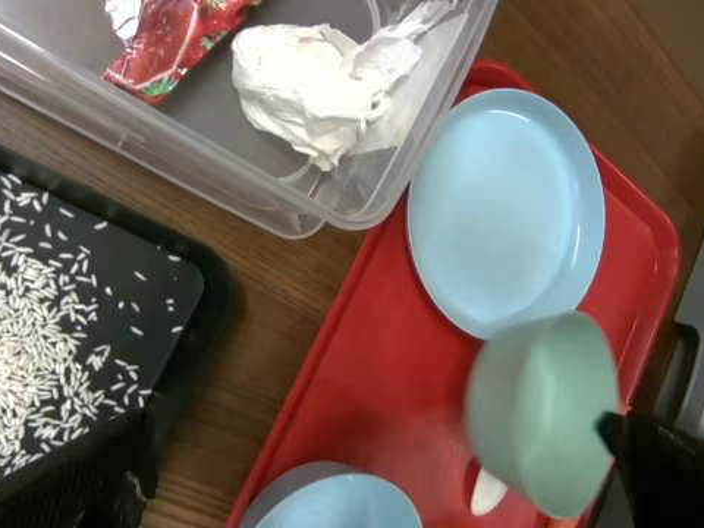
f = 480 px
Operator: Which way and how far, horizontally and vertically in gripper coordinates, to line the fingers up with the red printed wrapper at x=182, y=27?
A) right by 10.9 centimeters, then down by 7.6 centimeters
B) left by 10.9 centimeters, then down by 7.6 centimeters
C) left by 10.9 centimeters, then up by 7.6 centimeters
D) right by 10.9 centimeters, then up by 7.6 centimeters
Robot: C) left by 10.9 centimeters, then up by 7.6 centimeters
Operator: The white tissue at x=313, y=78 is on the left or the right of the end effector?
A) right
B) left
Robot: B) left
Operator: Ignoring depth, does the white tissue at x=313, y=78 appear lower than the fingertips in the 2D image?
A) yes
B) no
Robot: B) no
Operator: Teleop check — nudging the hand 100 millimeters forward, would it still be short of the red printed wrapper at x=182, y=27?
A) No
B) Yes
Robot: B) Yes
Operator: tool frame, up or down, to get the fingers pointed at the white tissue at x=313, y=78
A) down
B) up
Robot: B) up
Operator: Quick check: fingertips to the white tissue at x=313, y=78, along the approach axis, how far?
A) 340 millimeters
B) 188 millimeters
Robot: B) 188 millimeters
